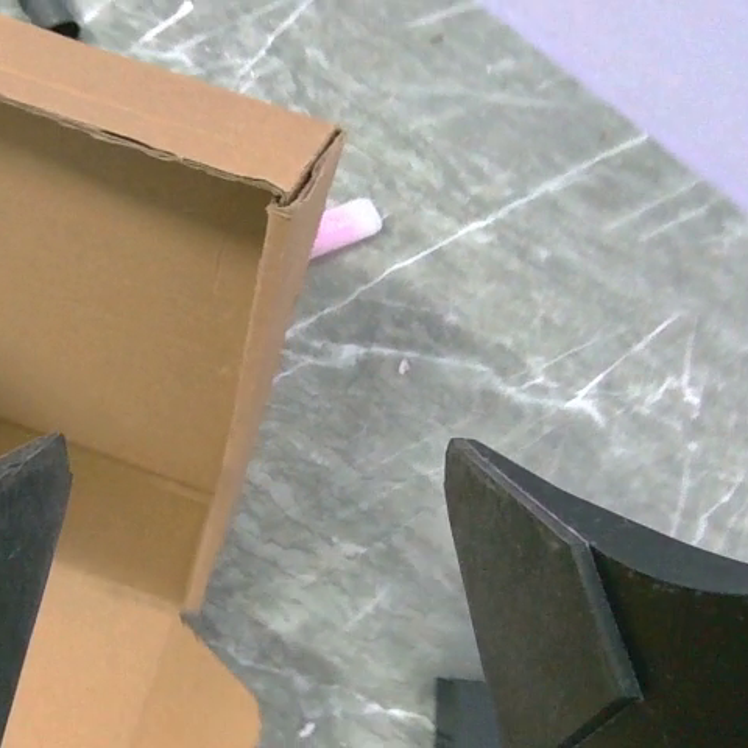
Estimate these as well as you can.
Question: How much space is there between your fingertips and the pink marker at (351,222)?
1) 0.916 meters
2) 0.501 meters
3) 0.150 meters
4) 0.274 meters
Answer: 4) 0.274 meters

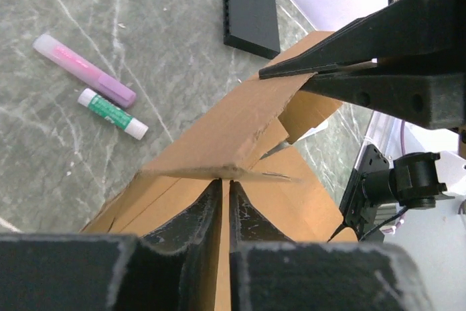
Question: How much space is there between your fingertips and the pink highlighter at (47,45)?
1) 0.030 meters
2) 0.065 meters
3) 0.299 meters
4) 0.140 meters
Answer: 3) 0.299 meters

